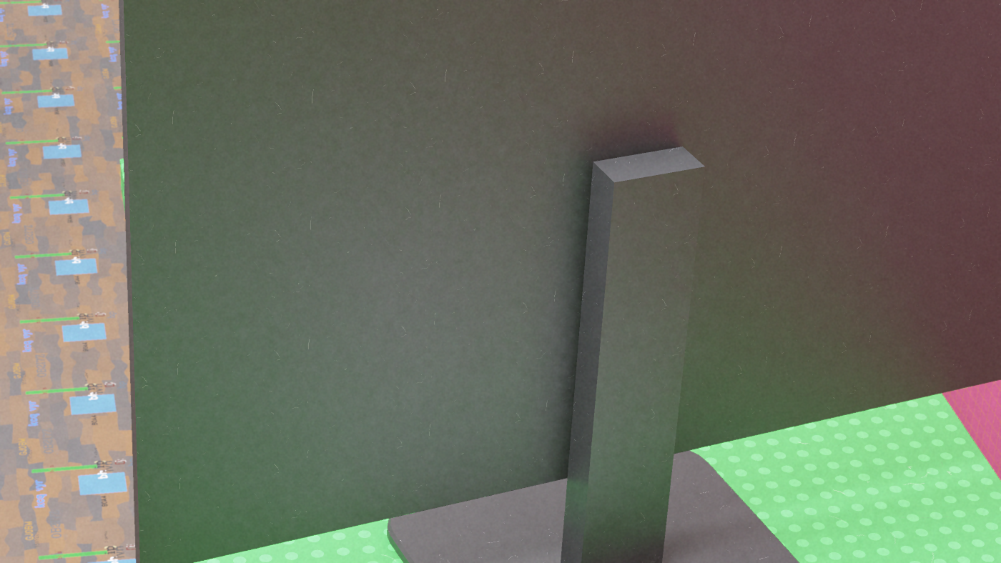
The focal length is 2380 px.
Quick one: depth of the surface at (267, 197)?
=> About 121 cm
Depth to the surface at (931, 332), please.
=> About 146 cm
Compute the depth of the surface at (96, 65) in camera coordinates.
=> About 375 cm
Depth to the surface at (445, 461), please.
=> About 134 cm
Need depth of the surface at (924, 472) from the camera.
=> About 154 cm
